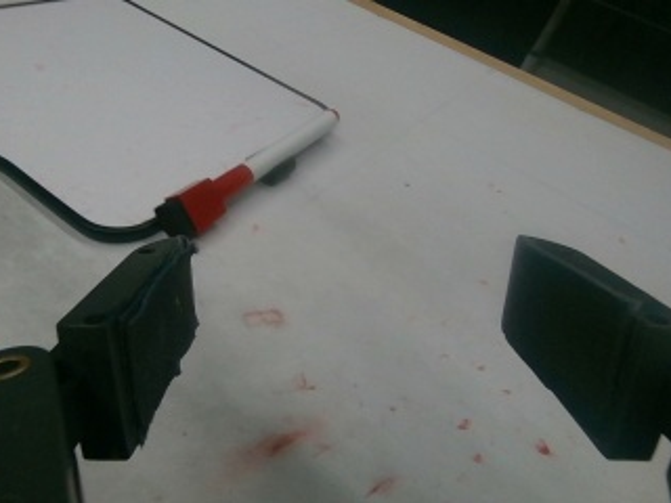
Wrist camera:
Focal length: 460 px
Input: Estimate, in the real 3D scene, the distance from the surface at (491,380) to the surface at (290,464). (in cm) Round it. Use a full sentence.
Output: The distance of the surface at (491,380) from the surface at (290,464) is about 8 centimetres.
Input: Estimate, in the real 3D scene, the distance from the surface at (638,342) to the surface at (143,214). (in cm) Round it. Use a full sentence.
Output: The distance of the surface at (638,342) from the surface at (143,214) is about 17 centimetres.
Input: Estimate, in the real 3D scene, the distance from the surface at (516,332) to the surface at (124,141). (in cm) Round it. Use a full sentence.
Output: The distance of the surface at (516,332) from the surface at (124,141) is about 19 centimetres.
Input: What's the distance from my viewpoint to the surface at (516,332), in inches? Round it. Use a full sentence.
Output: Relative to the camera, the surface at (516,332) sits at a depth of 4 inches.
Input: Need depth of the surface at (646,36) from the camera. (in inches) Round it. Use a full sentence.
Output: The surface at (646,36) lies at roughly 51 inches from the camera.
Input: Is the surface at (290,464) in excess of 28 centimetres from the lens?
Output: no
